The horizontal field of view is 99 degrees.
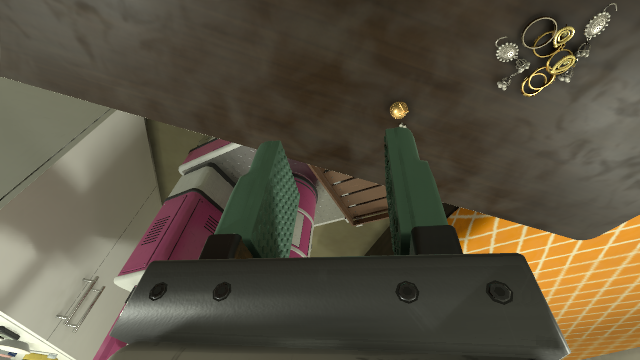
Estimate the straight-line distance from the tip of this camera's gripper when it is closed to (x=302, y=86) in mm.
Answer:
159

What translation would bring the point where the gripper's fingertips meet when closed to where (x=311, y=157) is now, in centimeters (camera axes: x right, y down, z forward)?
(-1.8, -2.0, 19.5)

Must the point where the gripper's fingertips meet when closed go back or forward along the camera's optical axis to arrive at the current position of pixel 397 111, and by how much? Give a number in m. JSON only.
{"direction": "forward", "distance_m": 0.133}

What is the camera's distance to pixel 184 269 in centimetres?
7.3

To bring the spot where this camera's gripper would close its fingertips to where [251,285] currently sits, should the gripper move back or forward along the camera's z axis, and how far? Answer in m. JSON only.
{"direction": "back", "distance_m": 0.065}

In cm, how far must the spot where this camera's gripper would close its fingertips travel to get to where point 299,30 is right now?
15.6

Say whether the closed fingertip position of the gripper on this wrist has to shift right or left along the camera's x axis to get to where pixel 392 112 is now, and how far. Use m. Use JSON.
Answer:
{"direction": "right", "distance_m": 0.062}

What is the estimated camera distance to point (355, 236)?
5.647 feet

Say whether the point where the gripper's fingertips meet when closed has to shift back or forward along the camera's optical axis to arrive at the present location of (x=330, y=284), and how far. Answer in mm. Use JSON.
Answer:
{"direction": "back", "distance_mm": 68}

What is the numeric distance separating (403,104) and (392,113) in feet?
0.042

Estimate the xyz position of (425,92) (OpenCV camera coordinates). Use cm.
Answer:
(9.9, -8.2, 25.8)

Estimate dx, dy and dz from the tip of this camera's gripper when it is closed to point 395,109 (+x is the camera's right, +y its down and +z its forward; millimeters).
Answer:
(64, -61, 133)

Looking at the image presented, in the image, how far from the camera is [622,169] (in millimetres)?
300

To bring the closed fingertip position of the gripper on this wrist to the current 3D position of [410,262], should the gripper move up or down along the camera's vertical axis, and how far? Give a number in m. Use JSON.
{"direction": "down", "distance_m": 0.025}

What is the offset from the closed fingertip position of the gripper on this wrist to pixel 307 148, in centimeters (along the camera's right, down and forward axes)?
(-2.3, -3.0, 18.6)

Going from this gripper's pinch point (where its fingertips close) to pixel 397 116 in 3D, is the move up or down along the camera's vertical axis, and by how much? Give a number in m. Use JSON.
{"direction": "up", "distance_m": 0.055}

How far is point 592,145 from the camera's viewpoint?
28.2 centimetres

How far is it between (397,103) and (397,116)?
1.2cm

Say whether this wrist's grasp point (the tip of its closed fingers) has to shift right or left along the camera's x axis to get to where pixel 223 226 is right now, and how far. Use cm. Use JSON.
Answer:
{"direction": "left", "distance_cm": 4.0}
